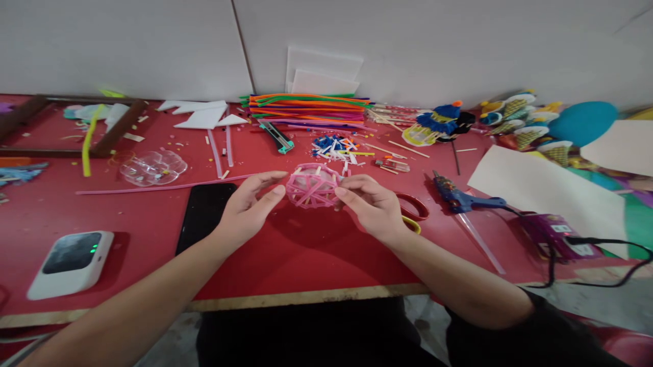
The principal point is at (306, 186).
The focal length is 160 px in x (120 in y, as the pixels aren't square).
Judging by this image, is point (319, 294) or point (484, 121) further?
point (484, 121)

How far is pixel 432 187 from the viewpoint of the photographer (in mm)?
343

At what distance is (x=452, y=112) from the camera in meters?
0.33

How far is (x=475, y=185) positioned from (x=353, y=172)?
280mm

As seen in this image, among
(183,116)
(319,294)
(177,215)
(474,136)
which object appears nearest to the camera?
(319,294)

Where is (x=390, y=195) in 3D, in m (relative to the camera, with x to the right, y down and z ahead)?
(0.109, 0.015, 0.207)

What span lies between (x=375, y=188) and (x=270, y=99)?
0.39 metres

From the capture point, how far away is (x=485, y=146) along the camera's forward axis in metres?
0.44

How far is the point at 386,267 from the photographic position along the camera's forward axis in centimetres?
25.9

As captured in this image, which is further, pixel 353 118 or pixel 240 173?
pixel 353 118

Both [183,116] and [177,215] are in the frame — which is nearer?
[177,215]

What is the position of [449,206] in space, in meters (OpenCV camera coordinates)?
(0.288, 0.054, 0.322)

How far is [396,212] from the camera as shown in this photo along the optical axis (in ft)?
0.69

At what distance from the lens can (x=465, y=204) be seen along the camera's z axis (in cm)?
30.7

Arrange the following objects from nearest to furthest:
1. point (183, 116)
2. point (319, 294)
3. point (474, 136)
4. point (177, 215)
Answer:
point (319, 294) < point (177, 215) < point (183, 116) < point (474, 136)

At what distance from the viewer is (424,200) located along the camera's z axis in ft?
1.09

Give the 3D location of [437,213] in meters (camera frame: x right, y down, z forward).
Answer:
(0.261, 0.072, 0.319)

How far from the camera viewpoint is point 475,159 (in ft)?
1.35

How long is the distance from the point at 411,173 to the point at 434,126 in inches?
5.67

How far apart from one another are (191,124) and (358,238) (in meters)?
0.49

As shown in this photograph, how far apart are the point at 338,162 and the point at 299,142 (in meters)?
0.12

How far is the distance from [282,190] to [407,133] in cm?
41.6

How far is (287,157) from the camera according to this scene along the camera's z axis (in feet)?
1.18
